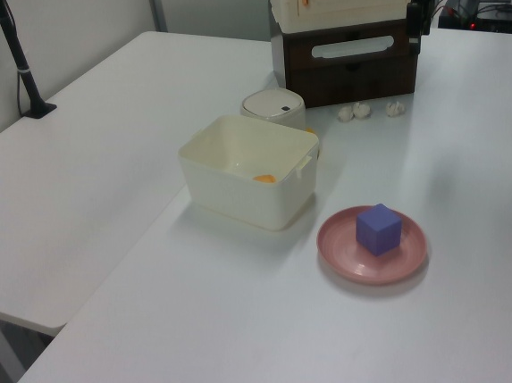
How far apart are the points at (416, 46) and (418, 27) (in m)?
0.049
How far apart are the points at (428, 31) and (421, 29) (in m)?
0.105
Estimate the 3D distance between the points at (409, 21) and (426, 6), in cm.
5.3
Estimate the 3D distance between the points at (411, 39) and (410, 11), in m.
0.062
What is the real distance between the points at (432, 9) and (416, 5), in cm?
10.4
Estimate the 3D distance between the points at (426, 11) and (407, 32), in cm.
5.7
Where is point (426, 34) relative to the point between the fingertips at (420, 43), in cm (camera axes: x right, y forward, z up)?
2.0, 2.9, 2.5
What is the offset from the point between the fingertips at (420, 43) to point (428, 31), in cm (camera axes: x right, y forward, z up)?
2.2, 2.5, 2.9
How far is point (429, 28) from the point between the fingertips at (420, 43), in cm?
4.6
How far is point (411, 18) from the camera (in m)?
0.993
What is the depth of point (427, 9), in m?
1.016
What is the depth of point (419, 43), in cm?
103.7
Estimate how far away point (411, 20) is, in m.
0.994
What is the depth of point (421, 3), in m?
1.000
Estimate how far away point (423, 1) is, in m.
1.000
